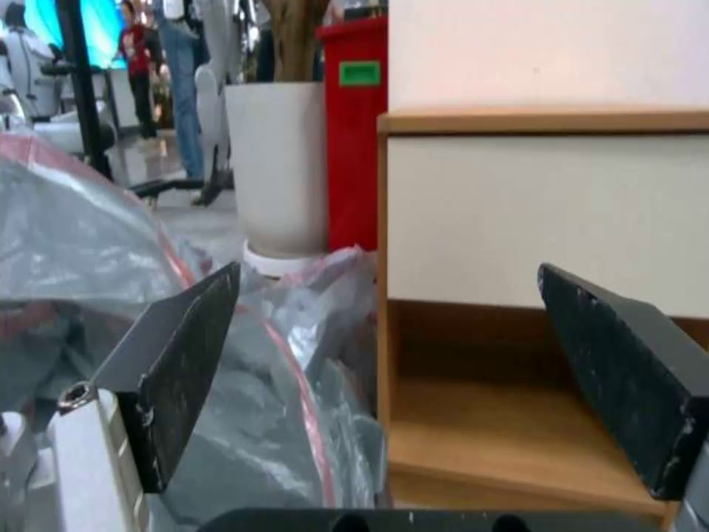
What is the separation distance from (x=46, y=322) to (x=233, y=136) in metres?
0.761

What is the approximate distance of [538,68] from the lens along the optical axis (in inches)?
26.35

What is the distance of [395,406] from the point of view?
628 millimetres

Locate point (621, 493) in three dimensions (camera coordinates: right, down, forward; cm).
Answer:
(36.1, 22.6, 48.2)

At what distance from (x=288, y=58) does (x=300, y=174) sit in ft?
0.879

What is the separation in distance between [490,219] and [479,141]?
2.57 inches

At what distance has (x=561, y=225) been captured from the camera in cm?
38.9

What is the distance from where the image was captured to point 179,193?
2199mm

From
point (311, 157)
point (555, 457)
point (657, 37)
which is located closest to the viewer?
point (555, 457)

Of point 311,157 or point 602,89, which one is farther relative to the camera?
point 311,157

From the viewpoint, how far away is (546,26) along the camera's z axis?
0.651 meters

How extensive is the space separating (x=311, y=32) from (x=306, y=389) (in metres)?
0.900

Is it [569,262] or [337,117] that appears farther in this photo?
[337,117]

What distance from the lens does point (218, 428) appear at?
1.280 ft

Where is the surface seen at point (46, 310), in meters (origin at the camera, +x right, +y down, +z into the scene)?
(-0.340, 0.035, 0.400)

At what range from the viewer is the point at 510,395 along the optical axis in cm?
64.1

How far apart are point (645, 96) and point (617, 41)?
9.0 centimetres

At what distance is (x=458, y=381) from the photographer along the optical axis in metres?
0.680

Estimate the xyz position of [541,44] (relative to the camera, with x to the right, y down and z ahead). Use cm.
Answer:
(34.7, -30.9, 65.9)

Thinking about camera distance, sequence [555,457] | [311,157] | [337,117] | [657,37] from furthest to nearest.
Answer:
[311,157], [337,117], [657,37], [555,457]

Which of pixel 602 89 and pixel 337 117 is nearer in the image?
pixel 602 89

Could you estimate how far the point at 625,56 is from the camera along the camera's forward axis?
2.095ft

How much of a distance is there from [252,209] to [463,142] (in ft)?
2.701
